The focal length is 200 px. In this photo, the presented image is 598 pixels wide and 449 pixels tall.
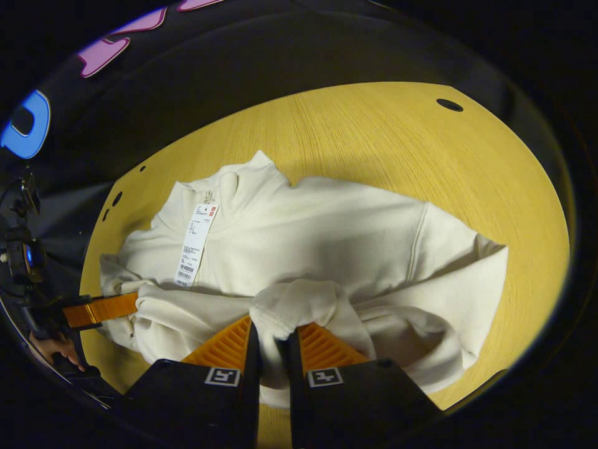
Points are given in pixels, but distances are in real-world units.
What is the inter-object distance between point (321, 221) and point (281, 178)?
70 millimetres

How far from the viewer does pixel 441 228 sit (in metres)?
0.14

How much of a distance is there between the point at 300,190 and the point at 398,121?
21.0 centimetres

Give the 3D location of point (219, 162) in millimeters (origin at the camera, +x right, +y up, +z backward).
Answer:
(-126, 116, -291)

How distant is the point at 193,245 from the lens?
0.690 ft

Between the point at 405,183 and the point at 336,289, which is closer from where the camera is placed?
the point at 336,289

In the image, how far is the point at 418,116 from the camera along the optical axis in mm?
236

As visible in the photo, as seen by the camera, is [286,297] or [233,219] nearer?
[286,297]

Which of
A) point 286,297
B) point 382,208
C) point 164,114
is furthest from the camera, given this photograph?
point 164,114

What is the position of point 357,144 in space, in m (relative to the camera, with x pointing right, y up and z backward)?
(0.078, 0.115, -0.231)

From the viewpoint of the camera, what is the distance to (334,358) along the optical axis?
0.08m

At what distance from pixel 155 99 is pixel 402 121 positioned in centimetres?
43.4

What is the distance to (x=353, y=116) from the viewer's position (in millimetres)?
265

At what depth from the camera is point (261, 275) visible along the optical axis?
173 millimetres

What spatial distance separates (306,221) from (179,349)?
0.18 metres

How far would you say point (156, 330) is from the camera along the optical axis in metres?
0.12

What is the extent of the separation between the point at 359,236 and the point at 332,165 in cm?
10.9

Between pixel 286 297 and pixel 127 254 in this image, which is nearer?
pixel 286 297

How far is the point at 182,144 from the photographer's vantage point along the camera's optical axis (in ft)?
1.25

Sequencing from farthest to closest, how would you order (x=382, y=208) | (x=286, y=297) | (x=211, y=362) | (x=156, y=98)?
1. (x=156, y=98)
2. (x=382, y=208)
3. (x=286, y=297)
4. (x=211, y=362)

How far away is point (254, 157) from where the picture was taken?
0.823 feet

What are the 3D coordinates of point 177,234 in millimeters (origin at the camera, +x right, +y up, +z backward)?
(-158, -14, -226)

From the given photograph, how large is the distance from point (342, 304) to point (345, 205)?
0.328 feet
